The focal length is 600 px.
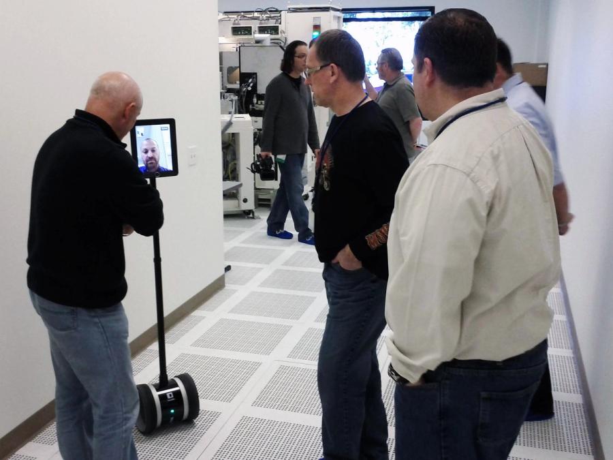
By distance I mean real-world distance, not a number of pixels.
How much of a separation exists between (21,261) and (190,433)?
99 centimetres

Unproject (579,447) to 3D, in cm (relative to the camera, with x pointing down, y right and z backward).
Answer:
(88, 111, -244)

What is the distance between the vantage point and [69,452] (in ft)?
6.48

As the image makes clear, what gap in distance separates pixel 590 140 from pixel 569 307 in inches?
43.2

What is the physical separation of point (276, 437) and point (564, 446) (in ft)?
3.86

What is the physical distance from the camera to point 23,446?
96.0 inches

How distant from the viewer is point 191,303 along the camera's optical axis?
386 cm

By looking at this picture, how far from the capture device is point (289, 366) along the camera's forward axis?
3162 mm

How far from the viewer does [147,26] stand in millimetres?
3201

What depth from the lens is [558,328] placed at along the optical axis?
143 inches

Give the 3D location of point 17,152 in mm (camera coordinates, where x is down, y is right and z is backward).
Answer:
(-300, -1116, -2322)

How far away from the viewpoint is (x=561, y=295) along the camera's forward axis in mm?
4219

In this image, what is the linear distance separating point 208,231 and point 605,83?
2509 mm

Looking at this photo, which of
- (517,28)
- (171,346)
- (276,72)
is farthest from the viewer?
(517,28)

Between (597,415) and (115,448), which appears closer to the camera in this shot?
(115,448)

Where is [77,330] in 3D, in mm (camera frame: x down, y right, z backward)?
(299, -677, -1783)

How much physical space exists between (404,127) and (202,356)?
2530mm

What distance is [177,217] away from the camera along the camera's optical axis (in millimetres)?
3617

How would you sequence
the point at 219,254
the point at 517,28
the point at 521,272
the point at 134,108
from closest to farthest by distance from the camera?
the point at 521,272 < the point at 134,108 < the point at 219,254 < the point at 517,28

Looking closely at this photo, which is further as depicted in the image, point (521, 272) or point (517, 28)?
point (517, 28)

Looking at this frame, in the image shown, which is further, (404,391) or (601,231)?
(601,231)

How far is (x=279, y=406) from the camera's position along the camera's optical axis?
276 cm

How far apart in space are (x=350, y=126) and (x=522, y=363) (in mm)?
914
